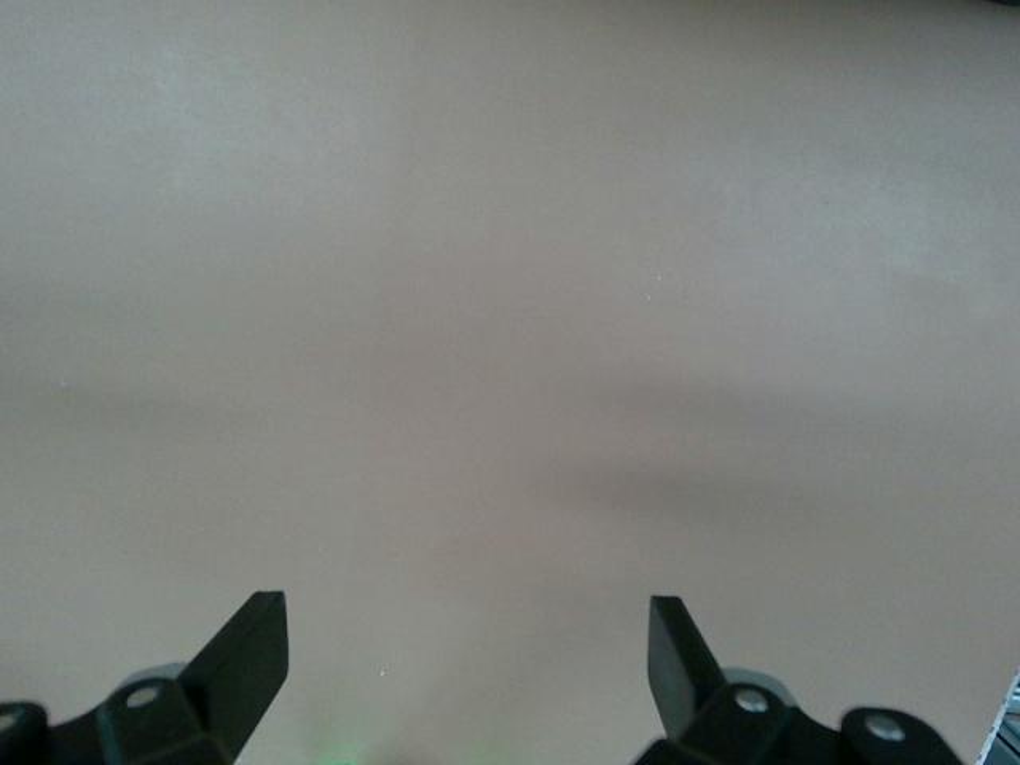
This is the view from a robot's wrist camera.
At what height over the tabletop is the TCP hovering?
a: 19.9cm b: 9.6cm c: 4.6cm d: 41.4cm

d

